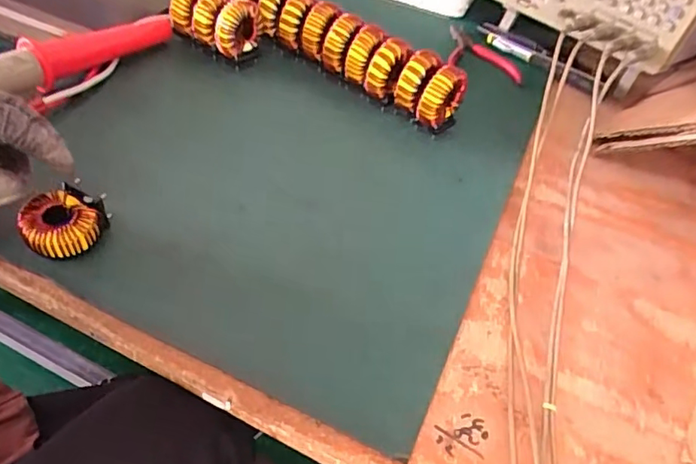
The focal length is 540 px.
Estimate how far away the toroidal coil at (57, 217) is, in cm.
36.8
